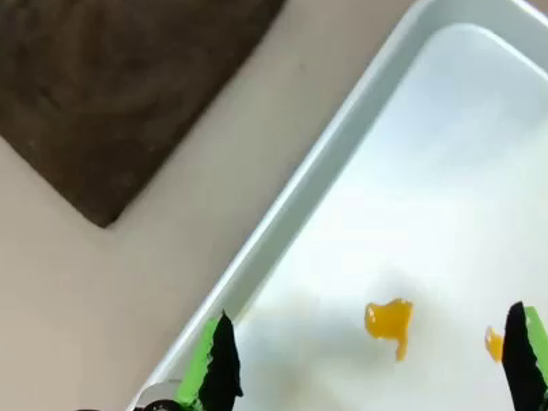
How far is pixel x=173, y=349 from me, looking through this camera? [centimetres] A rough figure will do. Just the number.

22

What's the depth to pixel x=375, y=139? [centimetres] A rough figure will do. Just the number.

25

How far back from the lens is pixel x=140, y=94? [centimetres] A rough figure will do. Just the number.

25

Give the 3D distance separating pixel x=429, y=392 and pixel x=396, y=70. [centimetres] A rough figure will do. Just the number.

17

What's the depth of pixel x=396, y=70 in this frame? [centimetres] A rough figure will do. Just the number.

24

